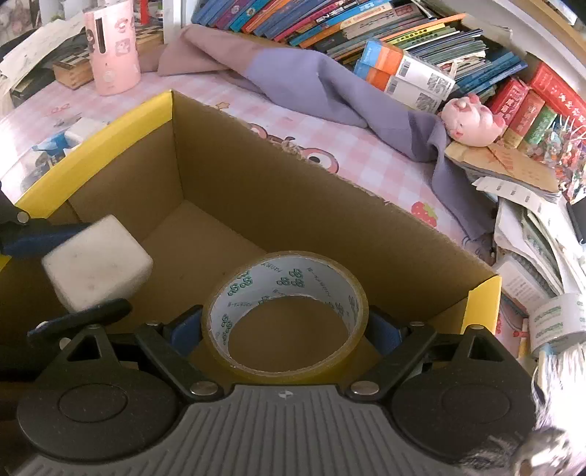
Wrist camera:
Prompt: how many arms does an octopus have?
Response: an octopus has eight arms.

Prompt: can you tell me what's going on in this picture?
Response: a gripper is reaching into an open cardboard box with a roll of tape and a small white block in it, on a cluttered table with books and a pink checkered cover.

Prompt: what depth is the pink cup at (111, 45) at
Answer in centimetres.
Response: 26.9 centimetres

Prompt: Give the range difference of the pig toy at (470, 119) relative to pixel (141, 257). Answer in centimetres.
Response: 15.3 centimetres

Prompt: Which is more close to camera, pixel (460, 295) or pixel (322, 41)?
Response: Pixel (460, 295)

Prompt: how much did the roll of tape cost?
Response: there's no way to tell the price of the tape from the photo.

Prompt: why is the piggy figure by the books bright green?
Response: it's not green, the piggy figure is pink.

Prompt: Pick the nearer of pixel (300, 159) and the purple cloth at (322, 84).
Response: Pixel (300, 159)

